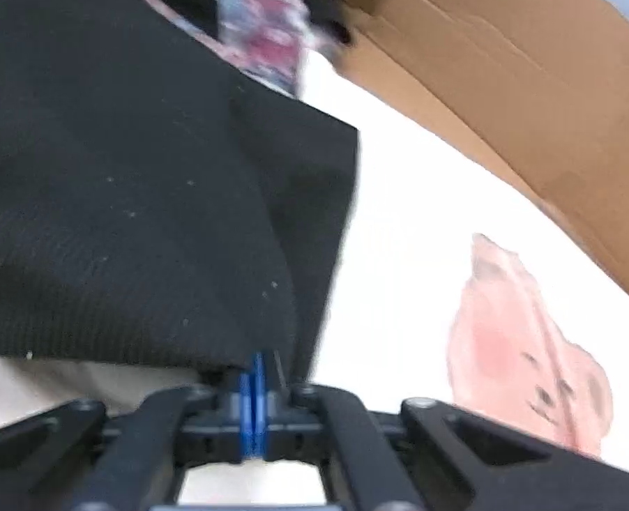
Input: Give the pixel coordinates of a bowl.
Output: I can't tell, because I don't see any bowl.
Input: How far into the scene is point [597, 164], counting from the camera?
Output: Roughly 49.8 centimeters.
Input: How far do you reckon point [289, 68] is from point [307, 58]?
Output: Close to 6.3 centimeters.
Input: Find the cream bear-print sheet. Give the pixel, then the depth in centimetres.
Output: [398, 233], 35.9 centimeters
